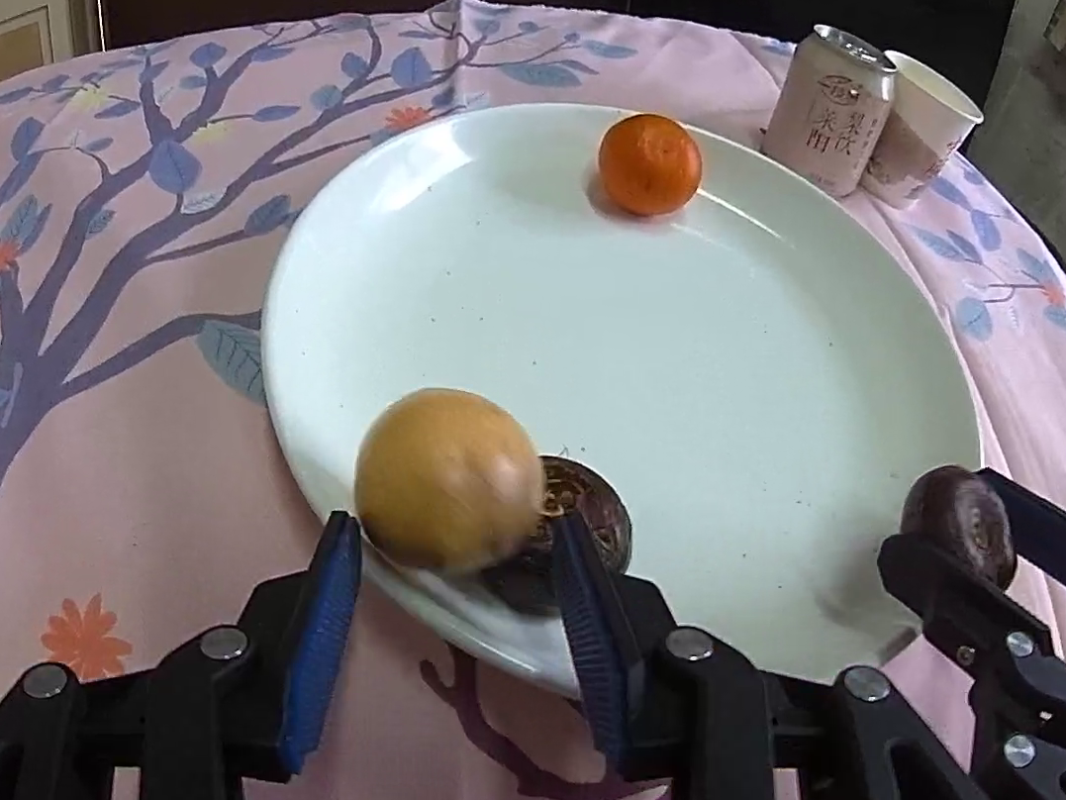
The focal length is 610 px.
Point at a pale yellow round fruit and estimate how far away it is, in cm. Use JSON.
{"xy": [445, 466], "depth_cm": 10.9}
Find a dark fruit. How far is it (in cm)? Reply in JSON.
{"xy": [951, 506], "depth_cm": 11.2}
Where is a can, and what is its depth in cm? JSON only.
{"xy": [836, 99], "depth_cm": 25.3}
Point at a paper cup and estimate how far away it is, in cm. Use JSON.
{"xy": [929, 122], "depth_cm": 24.7}
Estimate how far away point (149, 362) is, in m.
0.197
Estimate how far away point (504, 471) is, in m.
0.111
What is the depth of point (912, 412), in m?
0.185
